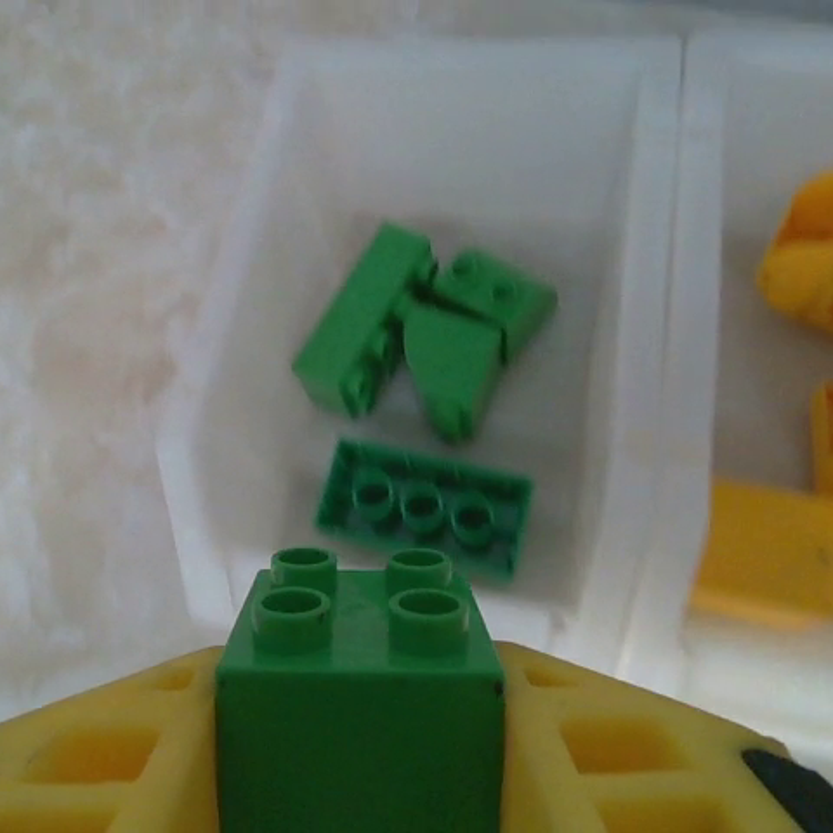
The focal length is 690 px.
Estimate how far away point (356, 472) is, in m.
0.22
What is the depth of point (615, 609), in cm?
15.7
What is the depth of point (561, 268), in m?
0.25
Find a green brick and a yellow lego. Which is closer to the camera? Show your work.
Green brick: at (360, 681), depth ≈ 7.5 cm
Yellow lego: at (830, 269), depth ≈ 19.8 cm
Comparison: 7.5 < 19.8
Answer: green brick
